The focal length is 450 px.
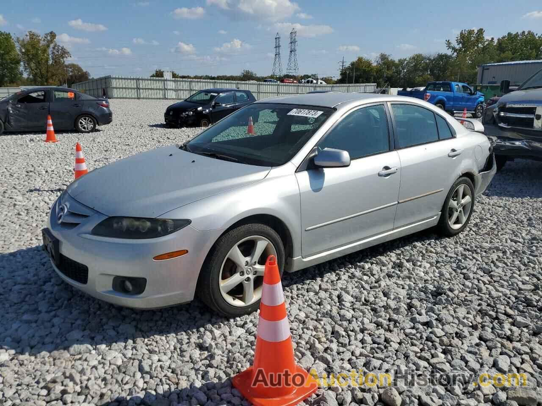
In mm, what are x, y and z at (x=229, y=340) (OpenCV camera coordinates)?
(-285, 950, 3082)

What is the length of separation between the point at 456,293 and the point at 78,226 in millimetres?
3084

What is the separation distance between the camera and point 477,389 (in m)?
2.64

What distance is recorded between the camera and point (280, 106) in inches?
172

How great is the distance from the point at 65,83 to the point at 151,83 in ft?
109

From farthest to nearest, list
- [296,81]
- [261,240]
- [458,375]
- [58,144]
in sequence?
[296,81] > [58,144] > [261,240] > [458,375]

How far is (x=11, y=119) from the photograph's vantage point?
13227 mm

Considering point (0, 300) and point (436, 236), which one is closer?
point (0, 300)

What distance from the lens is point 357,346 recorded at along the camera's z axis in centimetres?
306

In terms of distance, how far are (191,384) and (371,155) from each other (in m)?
2.49

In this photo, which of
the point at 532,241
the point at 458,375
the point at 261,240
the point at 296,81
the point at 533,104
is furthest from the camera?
the point at 296,81

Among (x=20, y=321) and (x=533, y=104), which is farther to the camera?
(x=533, y=104)

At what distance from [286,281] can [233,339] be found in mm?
1006

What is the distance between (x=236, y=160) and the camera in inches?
147

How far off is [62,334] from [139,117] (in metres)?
18.3

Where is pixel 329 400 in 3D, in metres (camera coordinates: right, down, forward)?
(0.33, 1.12, 2.53)

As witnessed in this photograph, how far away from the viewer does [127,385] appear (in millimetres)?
2631

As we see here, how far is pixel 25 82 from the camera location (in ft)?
220

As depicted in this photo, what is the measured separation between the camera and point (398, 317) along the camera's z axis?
135 inches

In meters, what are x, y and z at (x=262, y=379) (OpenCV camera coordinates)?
(-0.05, 1.00, 2.53)

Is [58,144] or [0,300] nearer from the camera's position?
[0,300]

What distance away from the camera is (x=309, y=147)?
3.65m

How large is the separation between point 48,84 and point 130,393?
66083 mm
